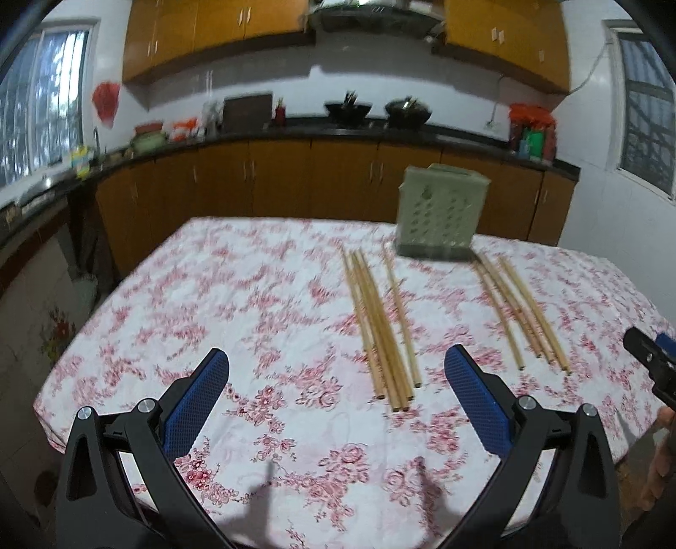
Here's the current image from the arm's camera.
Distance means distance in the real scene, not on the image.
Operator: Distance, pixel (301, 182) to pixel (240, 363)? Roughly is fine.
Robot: 142 cm.
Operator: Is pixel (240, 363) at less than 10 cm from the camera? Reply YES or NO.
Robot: NO.
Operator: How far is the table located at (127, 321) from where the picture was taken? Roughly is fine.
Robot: 26 cm.
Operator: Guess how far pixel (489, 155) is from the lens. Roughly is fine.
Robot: 129 cm.
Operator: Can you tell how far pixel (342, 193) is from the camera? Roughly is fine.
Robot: 152 cm.
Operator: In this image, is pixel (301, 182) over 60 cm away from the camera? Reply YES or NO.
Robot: YES.
